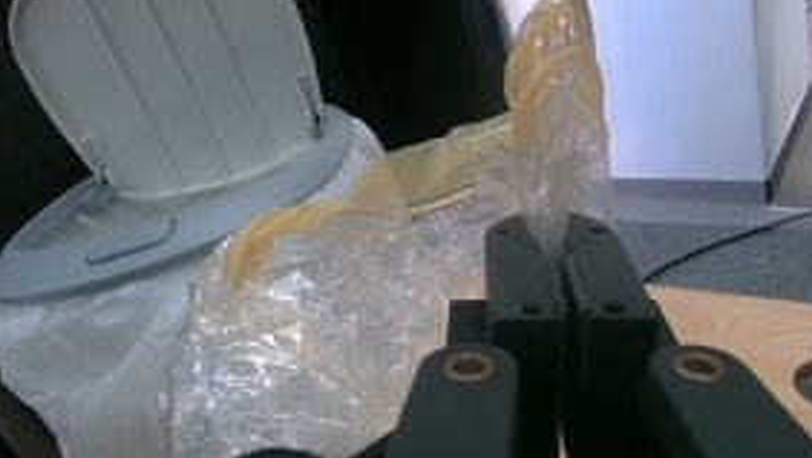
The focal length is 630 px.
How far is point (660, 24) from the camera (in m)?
1.662
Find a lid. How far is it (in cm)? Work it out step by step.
Position in the image: (159, 38)
Opposite edges: (40, 101), (303, 26)
Apparent size = √((303 − 40)² + (101 − 26)²) = 273 px
Physical size ≈ 16.8 cm
Distance = focal length × physical size / apparent size = 630 × 16.8 / 273 = 38.8 cm
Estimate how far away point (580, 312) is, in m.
0.080
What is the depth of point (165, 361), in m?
0.259
